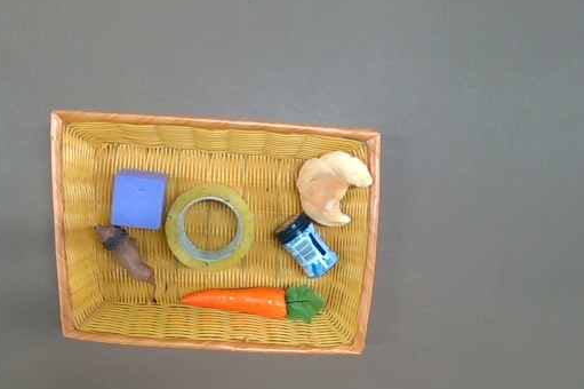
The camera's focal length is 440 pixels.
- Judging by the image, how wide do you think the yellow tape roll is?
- ~111 millimetres.
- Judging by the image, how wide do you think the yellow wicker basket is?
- ~279 millimetres.
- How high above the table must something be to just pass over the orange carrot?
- ~36 millimetres.
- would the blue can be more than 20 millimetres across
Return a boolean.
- True
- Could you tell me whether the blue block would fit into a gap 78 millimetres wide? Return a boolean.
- True
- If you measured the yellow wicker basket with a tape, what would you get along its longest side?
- ~391 millimetres.
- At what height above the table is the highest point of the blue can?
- ~43 millimetres.
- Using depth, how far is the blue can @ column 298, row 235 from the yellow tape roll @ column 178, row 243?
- ~151 millimetres.
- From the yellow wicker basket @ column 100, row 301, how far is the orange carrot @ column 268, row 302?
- ~228 millimetres.
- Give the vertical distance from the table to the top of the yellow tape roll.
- ~43 millimetres.
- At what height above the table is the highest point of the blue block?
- ~63 millimetres.
